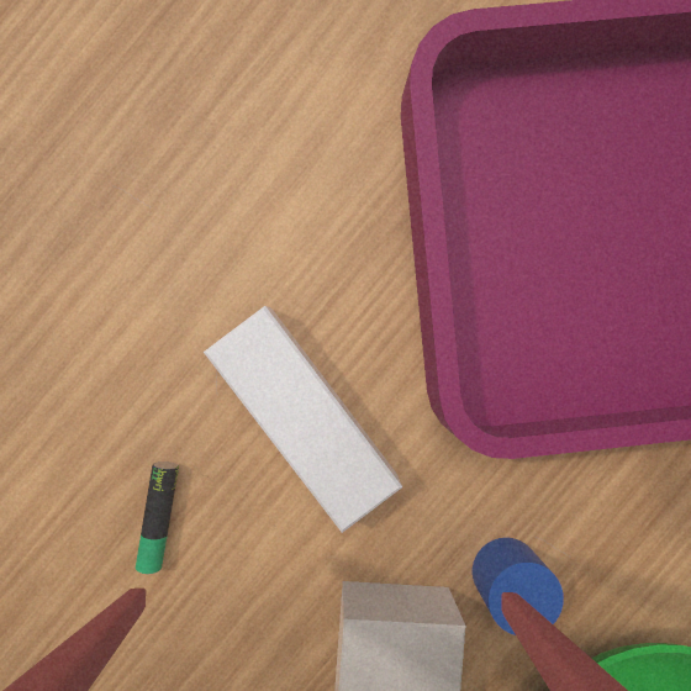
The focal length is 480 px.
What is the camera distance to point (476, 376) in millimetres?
202

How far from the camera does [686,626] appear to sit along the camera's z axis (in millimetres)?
210

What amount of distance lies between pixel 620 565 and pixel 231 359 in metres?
0.190

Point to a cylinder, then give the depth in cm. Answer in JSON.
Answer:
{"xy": [516, 575], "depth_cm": 18.5}

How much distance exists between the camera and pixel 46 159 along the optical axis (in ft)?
0.649

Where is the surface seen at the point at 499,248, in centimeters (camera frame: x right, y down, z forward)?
(6.5, -4.1, 20.0)

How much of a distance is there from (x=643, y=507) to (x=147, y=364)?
0.733ft

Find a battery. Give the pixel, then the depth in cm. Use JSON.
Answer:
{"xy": [157, 517], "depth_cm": 19.3}

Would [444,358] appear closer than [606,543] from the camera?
Yes

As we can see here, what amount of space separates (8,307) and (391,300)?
0.529 feet

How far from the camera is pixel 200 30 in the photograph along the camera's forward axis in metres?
0.198

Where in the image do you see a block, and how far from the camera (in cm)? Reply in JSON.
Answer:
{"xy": [304, 417], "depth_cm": 18.2}

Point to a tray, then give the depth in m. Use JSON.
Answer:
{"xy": [554, 223], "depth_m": 0.200}

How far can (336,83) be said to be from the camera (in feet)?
0.655

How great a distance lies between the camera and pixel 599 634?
209 mm

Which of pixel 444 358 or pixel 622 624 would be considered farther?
pixel 622 624

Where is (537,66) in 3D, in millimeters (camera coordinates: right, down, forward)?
(80, -117, 198)

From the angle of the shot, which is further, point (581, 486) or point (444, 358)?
point (581, 486)

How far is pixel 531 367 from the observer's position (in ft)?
0.663

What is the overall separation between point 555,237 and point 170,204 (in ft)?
0.533

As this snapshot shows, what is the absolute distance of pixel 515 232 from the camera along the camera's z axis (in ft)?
0.657
